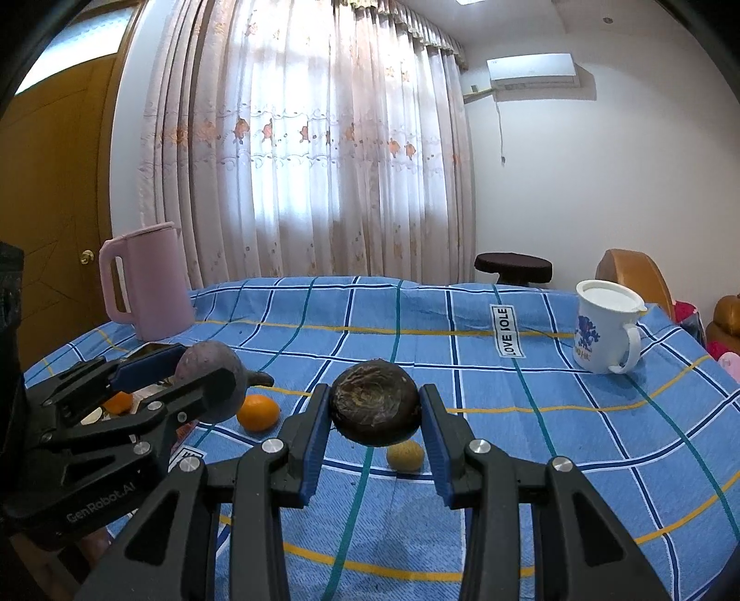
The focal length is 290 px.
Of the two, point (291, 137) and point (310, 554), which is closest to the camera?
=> point (310, 554)
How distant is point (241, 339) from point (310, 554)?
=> 36.3 cm
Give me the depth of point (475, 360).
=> 33.0 cm
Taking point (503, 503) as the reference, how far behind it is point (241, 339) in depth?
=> 37.1 cm
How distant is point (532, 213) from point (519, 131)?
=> 75.2 cm
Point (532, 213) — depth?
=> 202.1 cm
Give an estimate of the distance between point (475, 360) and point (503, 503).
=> 29.4 cm
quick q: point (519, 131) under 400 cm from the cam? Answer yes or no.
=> yes
